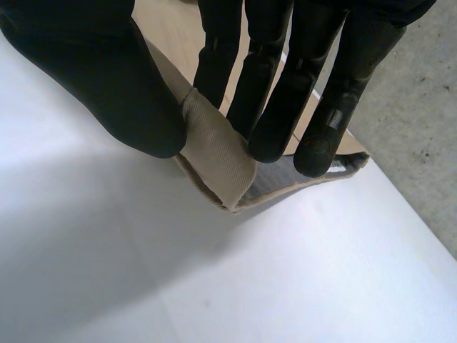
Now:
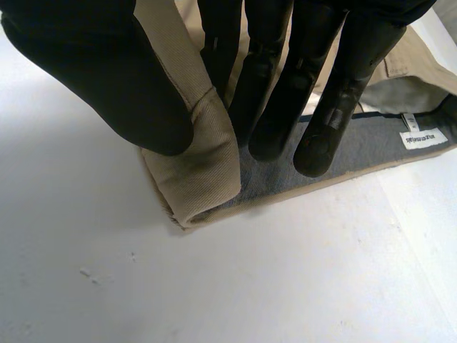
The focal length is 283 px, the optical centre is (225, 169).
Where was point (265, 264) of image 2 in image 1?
out of view
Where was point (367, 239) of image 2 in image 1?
out of view
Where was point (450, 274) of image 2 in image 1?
out of view
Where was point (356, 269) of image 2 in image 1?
out of view
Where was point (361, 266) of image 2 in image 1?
out of view
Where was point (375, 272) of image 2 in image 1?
out of view
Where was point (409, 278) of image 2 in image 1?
out of view
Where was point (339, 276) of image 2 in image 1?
out of view
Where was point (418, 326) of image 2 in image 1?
out of view
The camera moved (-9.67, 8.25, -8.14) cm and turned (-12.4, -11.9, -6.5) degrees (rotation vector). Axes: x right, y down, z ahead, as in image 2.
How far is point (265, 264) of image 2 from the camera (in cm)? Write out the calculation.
Match in image 1: out of view, so can't triangulate
Depth by eye ≈ 13.8 cm
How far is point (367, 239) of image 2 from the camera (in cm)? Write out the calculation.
Match in image 1: out of view, so can't triangulate
Depth by eye ≈ 17.8 cm
